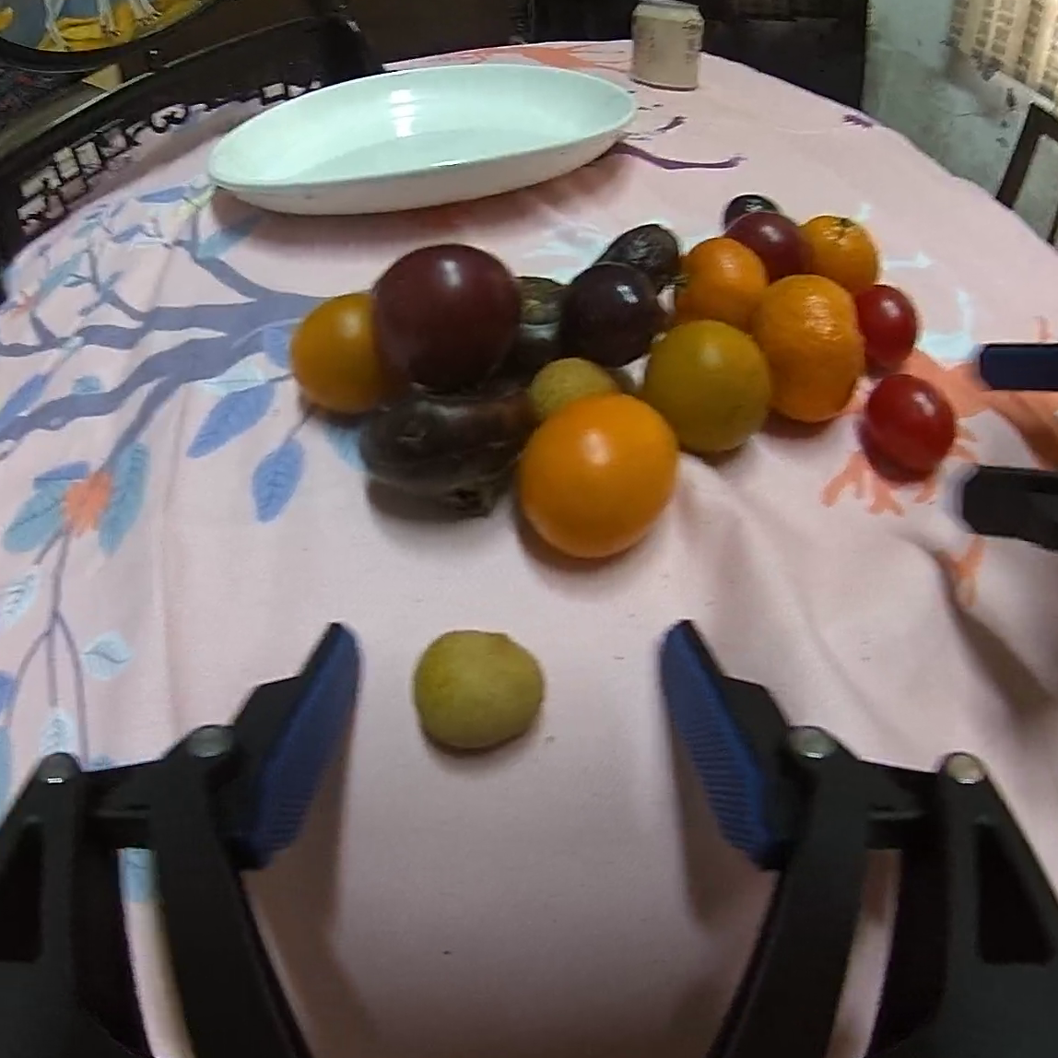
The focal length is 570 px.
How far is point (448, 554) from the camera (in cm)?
14.1
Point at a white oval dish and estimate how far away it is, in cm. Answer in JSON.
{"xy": [415, 140], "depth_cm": 31.5}
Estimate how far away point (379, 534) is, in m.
0.145
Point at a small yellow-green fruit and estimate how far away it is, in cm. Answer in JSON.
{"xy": [477, 689], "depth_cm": 10.3}
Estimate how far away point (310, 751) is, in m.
0.085
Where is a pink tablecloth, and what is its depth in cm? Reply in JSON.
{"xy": [138, 637], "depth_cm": 12.6}
